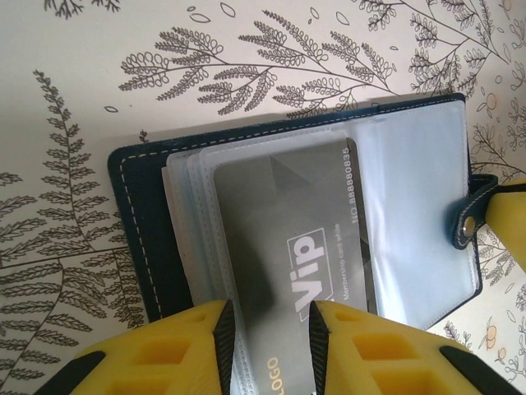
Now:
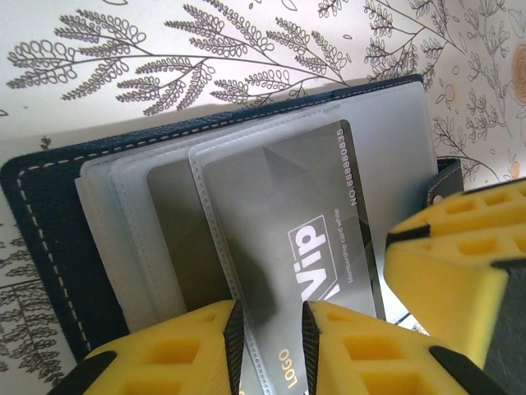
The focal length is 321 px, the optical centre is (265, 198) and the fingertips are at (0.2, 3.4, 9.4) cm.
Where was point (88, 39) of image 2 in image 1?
[179, 51]
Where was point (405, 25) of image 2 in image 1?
[449, 36]
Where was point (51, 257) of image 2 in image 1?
[138, 230]
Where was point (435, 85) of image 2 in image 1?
[476, 93]
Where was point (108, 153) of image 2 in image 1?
[187, 149]
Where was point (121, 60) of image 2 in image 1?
[202, 68]
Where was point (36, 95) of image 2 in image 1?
[139, 96]
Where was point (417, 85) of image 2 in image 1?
[455, 104]
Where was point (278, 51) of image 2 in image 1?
[331, 61]
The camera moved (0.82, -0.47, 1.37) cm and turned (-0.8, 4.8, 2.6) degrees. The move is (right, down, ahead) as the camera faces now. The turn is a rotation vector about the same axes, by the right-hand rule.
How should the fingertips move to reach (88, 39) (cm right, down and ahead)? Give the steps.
In image 1: (179, 51)
Lens distortion: small
Without the rotation = (179, 51) rotated by (0.8, -4.8, -2.6) degrees = (142, 46)
Disparity in x = 142 − 88 = 54 px
Pixels from centre = 142 − 265 = -123 px
Depth = (focal length × move right − pixels from centre × move ahead) ÷ disparity = (321 × 0.82 − (-123) × 1.37) ÷ 54 = (263.22 − (-168.51)) ÷ 54 = 431.73 ÷ 54 = 8.0 cm
Right of the camera = (x − centre x) × depth ÷ focal length = (88 − 265) × 8.0 ÷ 321 = -4.4 cm
Down from the camera = (y − centre y) × depth ÷ focal length = (39 − 198) × 8.0 ÷ 321 = -4.0 cm
From the fingertips = (right, down, depth) − fingertips = (-4.4, -4.0, 8.0) − (0.2, 3.4, 9.4) = (-4.6, -7.4, -1.4) cm
If I closed now, would that point be between the fingertips? no
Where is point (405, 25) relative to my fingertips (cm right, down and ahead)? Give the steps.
In image 1: (449, 36)
Lens distortion: small
Without the rotation = (449, 36) rotated by (0.8, -4.8, -2.6) degrees = (409, 30)
Disparity in y = 30 − 25 = 5 px, too small to triangulate
Depth ≈ 14.6 cm
Right of the camera = (x − centre x) × depth ÷ focal length = (405 − 265) × 14.6 ÷ 321 = 6.4 cm
Down from the camera = (y − centre y) × depth ÷ focal length = (25 − 198) × 14.6 ÷ 321 = -7.9 cm
From the fingertips = (right, down, depth) − fingertips = (6.4, -7.9, 14.6) − (0.2, 3.4, 9.4) = (6.2, -11.3, 5.2) cm
If I closed now, would that point be between the fingertips? no
